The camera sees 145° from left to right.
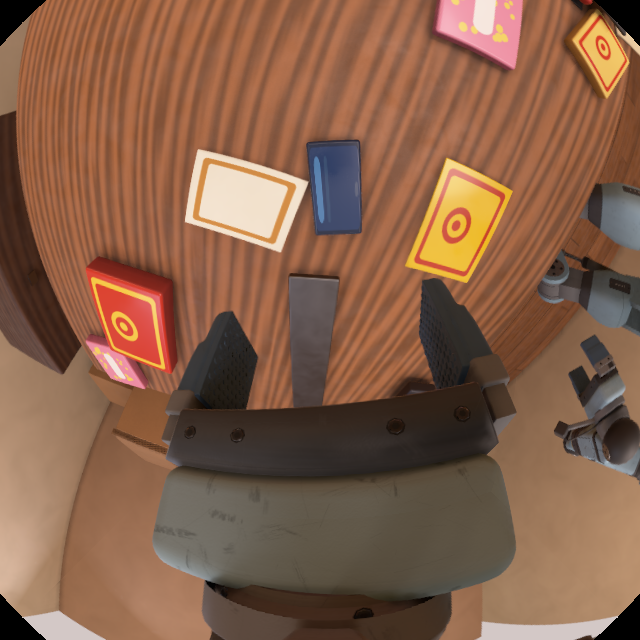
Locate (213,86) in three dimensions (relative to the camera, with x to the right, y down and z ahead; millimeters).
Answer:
(-148, -324, 223)

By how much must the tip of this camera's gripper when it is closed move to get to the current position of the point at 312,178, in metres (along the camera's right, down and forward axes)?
(-0.016, -0.201, 0.188)

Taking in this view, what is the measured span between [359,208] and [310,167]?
94 millimetres

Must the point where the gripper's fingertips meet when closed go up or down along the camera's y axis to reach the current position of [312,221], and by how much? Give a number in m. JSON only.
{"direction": "up", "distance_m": 0.155}

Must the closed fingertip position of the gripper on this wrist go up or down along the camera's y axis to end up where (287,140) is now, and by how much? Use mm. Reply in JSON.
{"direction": "up", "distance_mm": 250}

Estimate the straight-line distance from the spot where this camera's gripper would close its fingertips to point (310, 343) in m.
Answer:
0.419

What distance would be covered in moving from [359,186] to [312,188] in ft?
0.221

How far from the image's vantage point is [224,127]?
10.62 inches

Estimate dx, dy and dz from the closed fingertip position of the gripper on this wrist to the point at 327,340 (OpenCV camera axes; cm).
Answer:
(1.1, 4.2, 40.7)

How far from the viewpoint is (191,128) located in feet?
0.868

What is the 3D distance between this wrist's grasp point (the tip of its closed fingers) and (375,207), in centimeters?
29.2

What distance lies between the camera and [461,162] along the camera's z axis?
0.941 ft

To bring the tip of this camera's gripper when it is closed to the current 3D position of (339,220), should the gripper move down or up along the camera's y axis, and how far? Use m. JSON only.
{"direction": "up", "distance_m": 0.152}

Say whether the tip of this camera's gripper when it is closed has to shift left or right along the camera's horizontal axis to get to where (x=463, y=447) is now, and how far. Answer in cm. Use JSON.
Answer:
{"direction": "right", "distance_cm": 2.9}

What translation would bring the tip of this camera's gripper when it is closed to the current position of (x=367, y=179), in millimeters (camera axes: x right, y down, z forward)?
(64, -205, 193)

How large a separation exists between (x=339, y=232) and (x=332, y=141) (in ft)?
0.464

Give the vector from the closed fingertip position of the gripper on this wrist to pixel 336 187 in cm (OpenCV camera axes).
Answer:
(1.8, -19.1, 19.7)

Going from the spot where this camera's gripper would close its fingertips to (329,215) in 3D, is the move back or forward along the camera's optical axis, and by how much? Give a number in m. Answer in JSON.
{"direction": "forward", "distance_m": 0.227}

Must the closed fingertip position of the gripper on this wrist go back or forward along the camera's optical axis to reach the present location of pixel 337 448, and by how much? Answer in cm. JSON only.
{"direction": "back", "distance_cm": 7.5}

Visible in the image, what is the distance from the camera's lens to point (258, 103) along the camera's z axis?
0.248m
